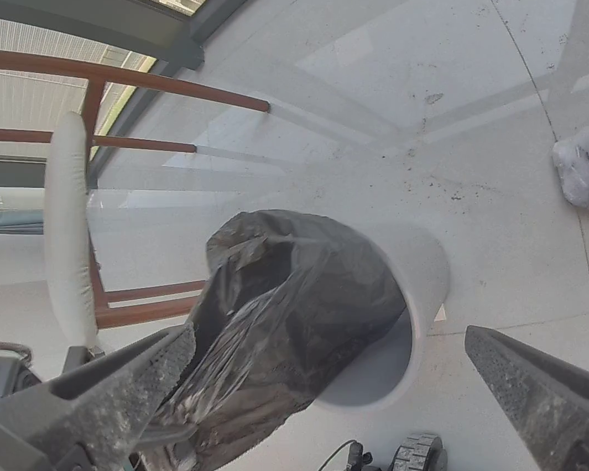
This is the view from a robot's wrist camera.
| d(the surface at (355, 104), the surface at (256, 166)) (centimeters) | 30 |
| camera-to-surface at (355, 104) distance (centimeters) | 50 |
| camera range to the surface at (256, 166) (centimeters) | 70 |
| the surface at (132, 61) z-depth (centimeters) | 95 |
